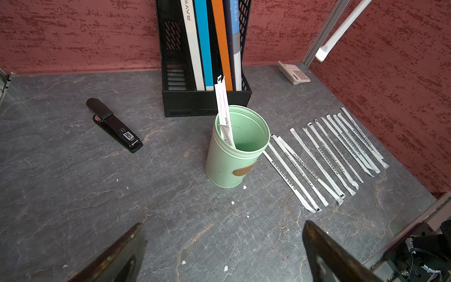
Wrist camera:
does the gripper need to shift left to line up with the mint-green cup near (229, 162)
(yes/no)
no
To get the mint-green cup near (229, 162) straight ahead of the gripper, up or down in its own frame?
down
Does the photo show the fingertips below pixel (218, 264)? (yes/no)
no
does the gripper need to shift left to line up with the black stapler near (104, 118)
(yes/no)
yes
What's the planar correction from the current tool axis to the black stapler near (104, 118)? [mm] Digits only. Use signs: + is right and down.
(-273, 34)
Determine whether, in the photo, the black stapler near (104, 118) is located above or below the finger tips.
above
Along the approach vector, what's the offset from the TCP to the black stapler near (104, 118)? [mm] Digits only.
282
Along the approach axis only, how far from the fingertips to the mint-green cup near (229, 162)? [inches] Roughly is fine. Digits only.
7
